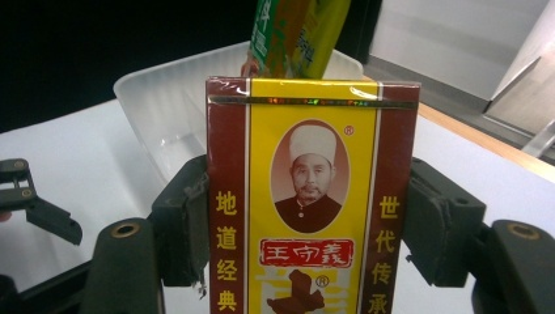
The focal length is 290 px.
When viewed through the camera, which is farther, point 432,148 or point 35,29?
point 35,29

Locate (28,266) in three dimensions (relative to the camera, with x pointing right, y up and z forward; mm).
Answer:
(-211, -93, 240)

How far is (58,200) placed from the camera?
289 millimetres

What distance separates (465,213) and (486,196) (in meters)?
0.288

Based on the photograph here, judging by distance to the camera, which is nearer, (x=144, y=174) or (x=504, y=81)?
(x=144, y=174)

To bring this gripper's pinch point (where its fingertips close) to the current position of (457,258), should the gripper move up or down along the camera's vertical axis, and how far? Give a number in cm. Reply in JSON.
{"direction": "down", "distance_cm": 1.8}

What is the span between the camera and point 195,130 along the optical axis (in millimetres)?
365

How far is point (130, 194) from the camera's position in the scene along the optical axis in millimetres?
294

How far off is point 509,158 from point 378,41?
64.73 inches

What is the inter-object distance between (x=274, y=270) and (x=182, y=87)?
11.40 inches

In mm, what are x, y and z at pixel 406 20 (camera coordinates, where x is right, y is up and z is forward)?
(729, 768, 1591)

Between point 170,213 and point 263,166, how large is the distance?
2.7cm

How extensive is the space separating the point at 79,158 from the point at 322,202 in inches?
13.84

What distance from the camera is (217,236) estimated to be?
0.083 metres

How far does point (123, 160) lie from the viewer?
13.02 inches

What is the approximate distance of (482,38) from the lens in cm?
136.2

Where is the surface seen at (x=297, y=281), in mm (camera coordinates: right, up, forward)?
(6, -38, 86)

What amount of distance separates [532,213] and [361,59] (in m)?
1.818

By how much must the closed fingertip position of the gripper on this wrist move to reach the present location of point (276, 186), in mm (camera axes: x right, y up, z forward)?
(-9, -2, -32)

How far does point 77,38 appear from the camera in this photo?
1.004 m

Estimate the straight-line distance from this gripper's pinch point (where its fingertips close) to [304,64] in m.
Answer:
0.158

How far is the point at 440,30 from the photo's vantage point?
148.3 centimetres

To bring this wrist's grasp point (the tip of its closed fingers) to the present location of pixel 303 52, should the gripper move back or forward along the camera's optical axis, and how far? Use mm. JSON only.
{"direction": "forward", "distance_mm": 128}

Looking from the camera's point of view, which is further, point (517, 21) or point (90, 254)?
point (517, 21)

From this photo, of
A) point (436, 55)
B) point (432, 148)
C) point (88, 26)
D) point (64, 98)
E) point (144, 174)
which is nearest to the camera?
point (144, 174)

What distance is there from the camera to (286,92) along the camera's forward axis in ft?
0.246

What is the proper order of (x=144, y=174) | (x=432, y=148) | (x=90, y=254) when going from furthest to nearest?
1. (x=432, y=148)
2. (x=144, y=174)
3. (x=90, y=254)
